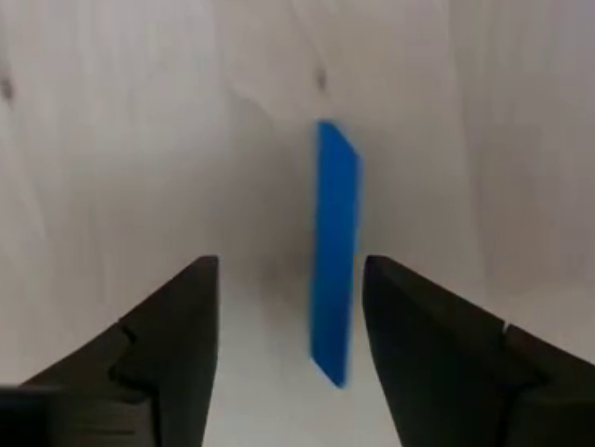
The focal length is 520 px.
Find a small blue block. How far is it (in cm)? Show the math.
Pixel: (336, 250)
Opposite edges: (330, 379), (339, 128)
Size in pixels = sqrt((339 - 330)^2 + (379 - 128)^2) = 251 px
Physical size ≈ 5.6 cm
Depth = focal length * physical size / size in pixels = 520 * 5.6 / 251 = 11.6 cm
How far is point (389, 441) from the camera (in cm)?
7.9
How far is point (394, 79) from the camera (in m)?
0.106
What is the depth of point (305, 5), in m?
0.105
